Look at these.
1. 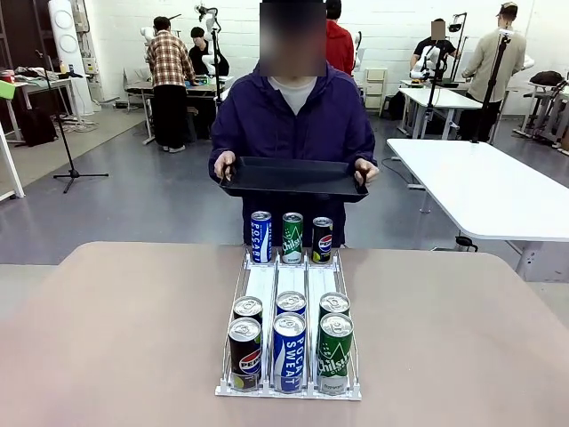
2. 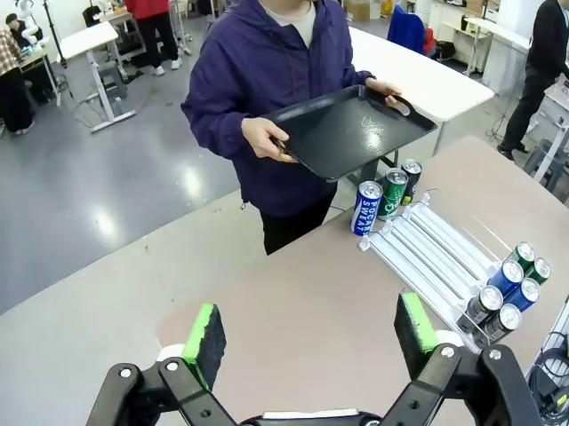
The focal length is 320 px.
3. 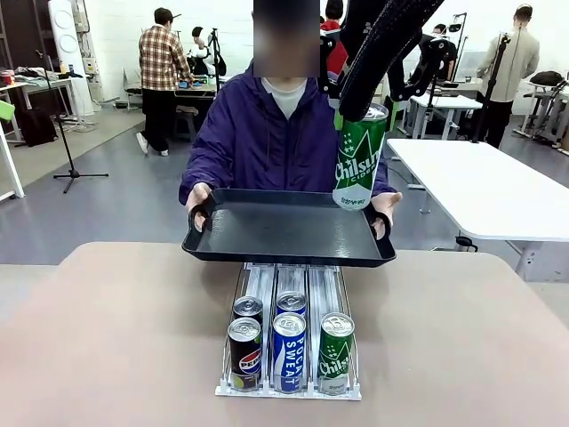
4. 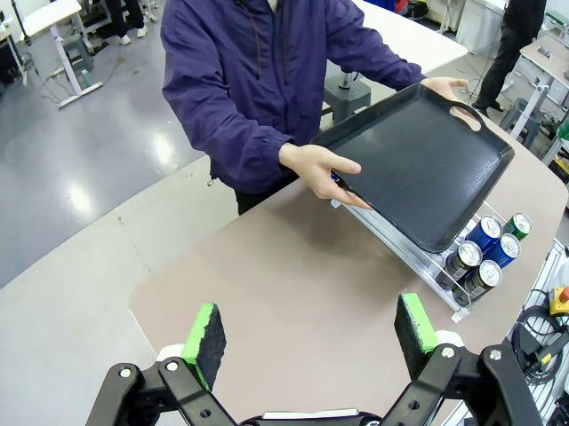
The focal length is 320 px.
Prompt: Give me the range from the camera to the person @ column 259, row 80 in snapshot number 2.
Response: 691mm

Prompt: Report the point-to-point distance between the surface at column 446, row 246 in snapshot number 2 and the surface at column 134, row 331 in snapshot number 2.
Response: 1464mm

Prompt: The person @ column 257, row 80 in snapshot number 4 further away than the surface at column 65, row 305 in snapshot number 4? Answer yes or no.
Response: No

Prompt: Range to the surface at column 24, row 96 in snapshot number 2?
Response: 2557mm

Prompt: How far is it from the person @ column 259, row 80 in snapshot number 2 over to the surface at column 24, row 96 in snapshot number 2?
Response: 3524mm

